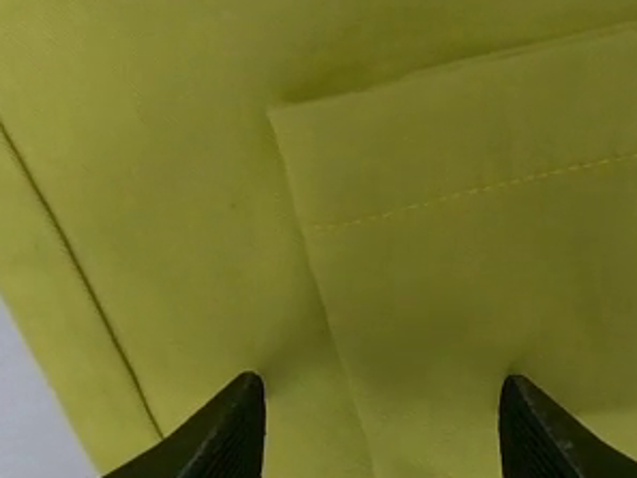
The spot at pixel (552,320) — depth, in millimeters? It's 150 mm away.
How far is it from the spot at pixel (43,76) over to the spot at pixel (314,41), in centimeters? I get 4.4 cm.
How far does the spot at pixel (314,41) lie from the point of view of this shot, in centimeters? Roughly 13.7 cm.
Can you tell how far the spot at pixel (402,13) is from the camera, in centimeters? Roughly 13.5 cm.
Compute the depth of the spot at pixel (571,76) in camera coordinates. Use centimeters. It's 13.6 cm away.
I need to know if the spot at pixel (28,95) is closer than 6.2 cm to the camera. no
